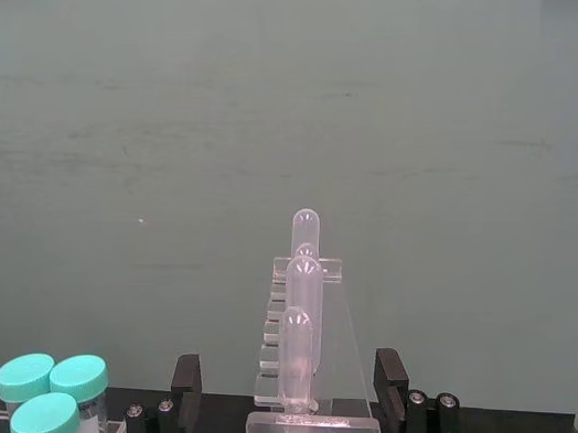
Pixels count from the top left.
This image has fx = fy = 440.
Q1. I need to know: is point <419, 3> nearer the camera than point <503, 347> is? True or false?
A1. True.

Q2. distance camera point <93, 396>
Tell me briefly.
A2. Approximately 26.1 cm.

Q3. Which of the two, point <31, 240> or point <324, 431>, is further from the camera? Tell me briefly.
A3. Point <31, 240>, I'd say.

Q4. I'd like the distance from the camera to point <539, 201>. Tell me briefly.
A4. 70.1 cm.

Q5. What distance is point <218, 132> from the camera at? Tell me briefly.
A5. I'd say 70.1 cm.

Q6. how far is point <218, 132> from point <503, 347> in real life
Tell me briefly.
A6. I get 63.5 cm.

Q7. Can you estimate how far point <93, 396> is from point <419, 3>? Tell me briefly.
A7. approx 63.7 cm

